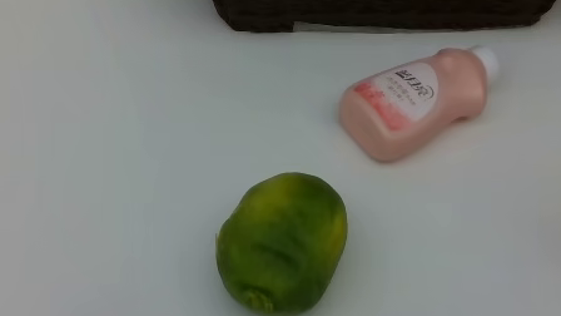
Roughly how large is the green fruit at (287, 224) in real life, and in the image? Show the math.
Real size ≈ 7.3 cm
Edges: (252, 308), (309, 176)
Size in the image = √((309 − 252)² + (308 − 176)²) = 144 px
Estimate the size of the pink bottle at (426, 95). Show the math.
Real size ≈ 10.4 cm
Edges: (350, 134), (498, 60)
Size in the image = √((498 − 350)² + (134 − 60)²) = 165 px
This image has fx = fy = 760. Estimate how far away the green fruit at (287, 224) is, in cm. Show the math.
Depth = focal length × real size ÷ size in the image = 760 × 7.3 ÷ 144 = 38.5 cm
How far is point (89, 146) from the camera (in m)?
0.45
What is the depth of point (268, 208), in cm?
36.6
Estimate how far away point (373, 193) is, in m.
0.44
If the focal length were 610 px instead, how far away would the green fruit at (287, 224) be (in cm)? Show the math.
Depth = focal length × real size ÷ size in the image = 610 × 7.3 ÷ 144 = 30.9 cm
